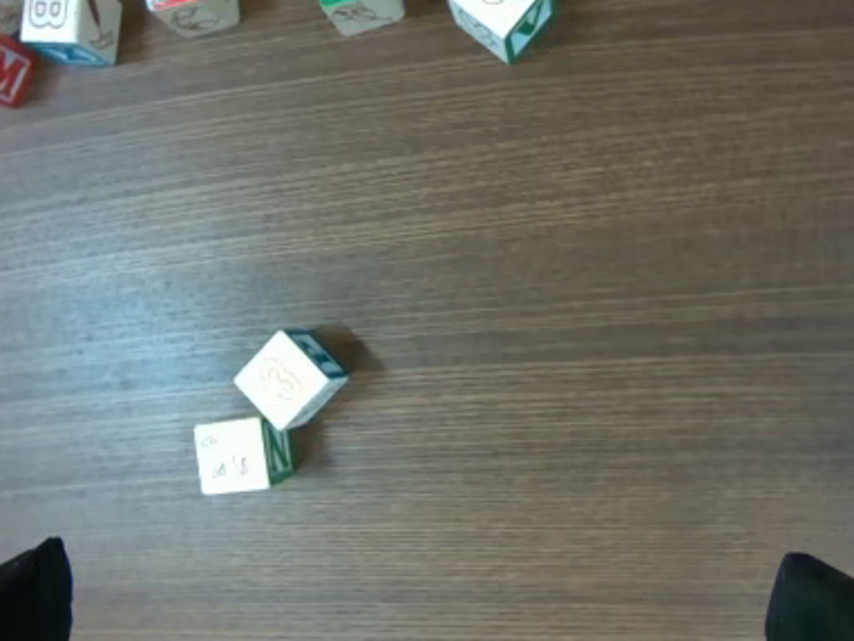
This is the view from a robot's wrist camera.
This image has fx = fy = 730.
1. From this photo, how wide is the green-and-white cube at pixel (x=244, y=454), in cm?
It measures about 3.8 centimetres.
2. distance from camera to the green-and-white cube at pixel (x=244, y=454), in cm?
I'd estimate 29.6 centimetres.
